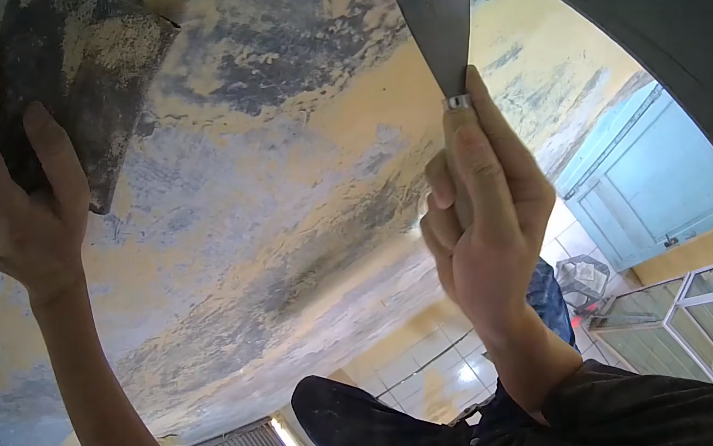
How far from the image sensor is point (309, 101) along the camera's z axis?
0.815 feet

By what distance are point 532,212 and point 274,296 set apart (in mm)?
448

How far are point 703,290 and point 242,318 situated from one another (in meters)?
1.982

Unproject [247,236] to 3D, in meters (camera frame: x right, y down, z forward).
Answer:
(-0.119, 0.013, 0.349)

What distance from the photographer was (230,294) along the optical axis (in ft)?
1.422

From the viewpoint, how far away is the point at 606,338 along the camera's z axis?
1947 millimetres

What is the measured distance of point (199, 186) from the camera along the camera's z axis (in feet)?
0.820

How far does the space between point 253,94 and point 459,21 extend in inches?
5.55

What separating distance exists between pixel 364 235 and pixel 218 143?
348 mm

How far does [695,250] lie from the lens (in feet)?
4.293

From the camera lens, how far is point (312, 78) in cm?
23.0

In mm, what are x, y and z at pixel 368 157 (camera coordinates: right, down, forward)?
(12, -71, 361)

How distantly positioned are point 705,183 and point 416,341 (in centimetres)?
215.1

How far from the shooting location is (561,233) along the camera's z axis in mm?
2425

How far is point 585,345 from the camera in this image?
2164 mm

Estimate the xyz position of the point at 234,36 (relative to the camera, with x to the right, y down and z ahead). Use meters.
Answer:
(-0.078, -0.107, 0.166)

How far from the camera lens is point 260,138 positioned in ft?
0.822

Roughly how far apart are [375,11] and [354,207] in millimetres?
275
